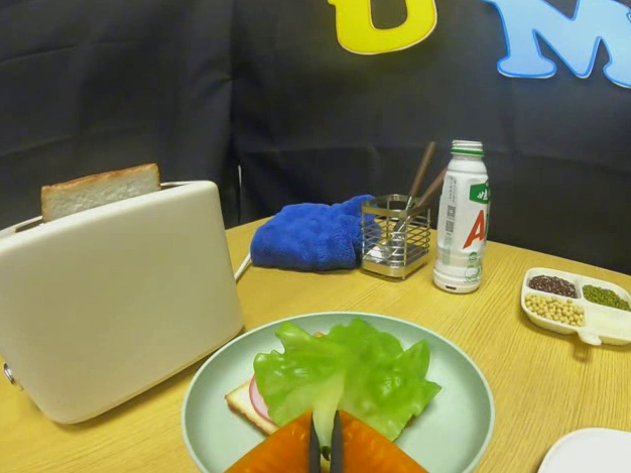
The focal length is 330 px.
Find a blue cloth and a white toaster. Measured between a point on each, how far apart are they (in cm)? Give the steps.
Blue cloth: at (306, 239), depth ≈ 44.0 cm
White toaster: at (101, 294), depth ≈ 18.4 cm
Gap across the image ≈ 14.6 cm
Depth gap = 44.0 - 18.4 = 25.6 cm
Distance = √(gap across the image² + depth gap²) = √(14.6² + 25.6²) = 29.5 cm
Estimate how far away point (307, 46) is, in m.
0.623
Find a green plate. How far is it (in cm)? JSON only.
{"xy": [446, 436], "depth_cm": 17.7}
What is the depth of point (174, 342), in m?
0.244
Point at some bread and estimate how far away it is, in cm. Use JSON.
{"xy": [92, 191], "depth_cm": 20.4}
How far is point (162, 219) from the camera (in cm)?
20.8
